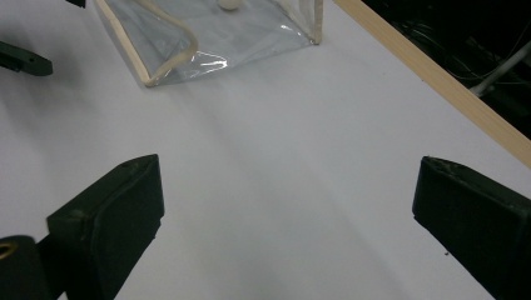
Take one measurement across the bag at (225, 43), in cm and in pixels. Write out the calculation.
Actual size ≈ 25.5 cm
Edges: (119, 43), (318, 43)
Size in pixels = 318 - 119 = 199 px
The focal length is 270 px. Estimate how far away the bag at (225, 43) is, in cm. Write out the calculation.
Depth = focal length · actual size / size in pixels = 270 · 25.5 / 199 = 34.6 cm
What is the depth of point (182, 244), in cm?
21.6
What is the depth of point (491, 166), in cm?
31.9
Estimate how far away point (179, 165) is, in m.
0.25
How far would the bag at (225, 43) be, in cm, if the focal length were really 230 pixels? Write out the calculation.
Depth = focal length · actual size / size in pixels = 230 · 25.5 / 199 = 29.5 cm
